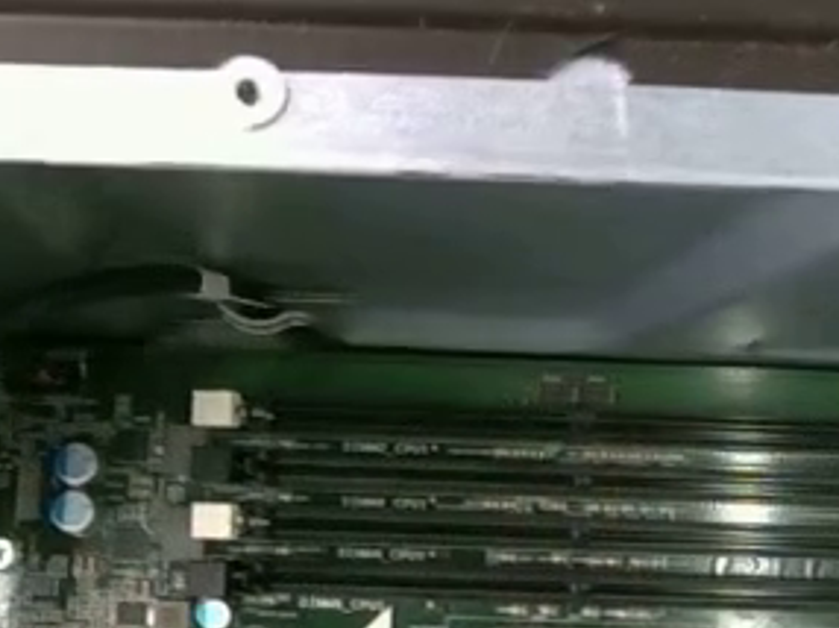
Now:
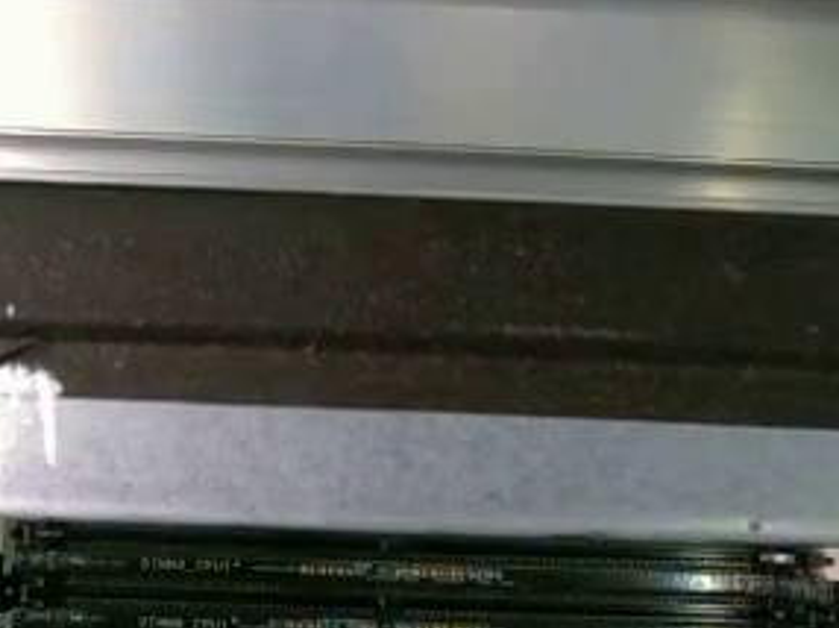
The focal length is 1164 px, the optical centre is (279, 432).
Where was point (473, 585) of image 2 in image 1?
[657, 466]
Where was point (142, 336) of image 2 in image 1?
[701, 32]
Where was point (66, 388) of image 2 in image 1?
[634, 77]
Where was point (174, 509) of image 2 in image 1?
[725, 176]
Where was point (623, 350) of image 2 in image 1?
out of view
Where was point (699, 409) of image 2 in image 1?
out of view
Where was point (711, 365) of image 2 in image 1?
out of view
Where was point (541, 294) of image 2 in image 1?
out of view
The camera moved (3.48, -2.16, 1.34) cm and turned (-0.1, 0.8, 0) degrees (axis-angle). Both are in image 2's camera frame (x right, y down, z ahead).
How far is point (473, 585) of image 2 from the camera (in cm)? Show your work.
Match in image 1: (657, 466)
Lens distortion: small
With the camera's turn undone = (657, 466) rotated by (0.1, -0.8, 0) degrees = (639, 464)
Shift in x = 639 − 473 = 166 px
Pixels from centre = 639 − 279 = 360 px
Depth = (focal length × move right − pixels from centre × move ahead) ÷ shift = (1164 × 3.48 − 360 × 1.34) ÷ 166 = (4050.72 − 482.4) ÷ 166 = 3568.32 ÷ 166 = 21.5 cm
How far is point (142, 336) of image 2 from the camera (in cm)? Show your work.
Match in image 1: (701, 32)
Lens distortion: small
With the camera's turn undone = (701, 32) rotated by (0.1, -0.8, 0) degrees = (683, 32)
Shift in x = 683 − 142 = 541 px
Pixels from centre = 683 − 279 = 404 px
Depth = (focal length × move right − pixels from centre × move ahead) ÷ shift = (1164 × 3.48 − 404 × 1.34) ÷ 541 = (4050.72 − 541.36) ÷ 541 = 3509.36 ÷ 541 = 6.5 cm
